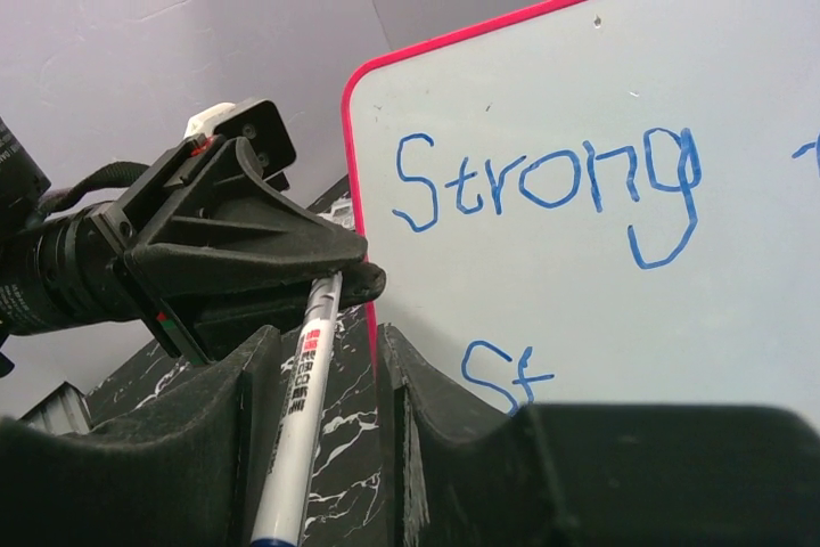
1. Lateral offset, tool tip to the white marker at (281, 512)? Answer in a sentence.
Compared with the fingertips, the white marker at (281, 512) sits off to the side by 0.7cm left.
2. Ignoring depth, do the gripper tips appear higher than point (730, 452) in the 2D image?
Yes.
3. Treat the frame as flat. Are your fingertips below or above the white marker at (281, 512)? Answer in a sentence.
In the frame, the fingertips are above the white marker at (281, 512).
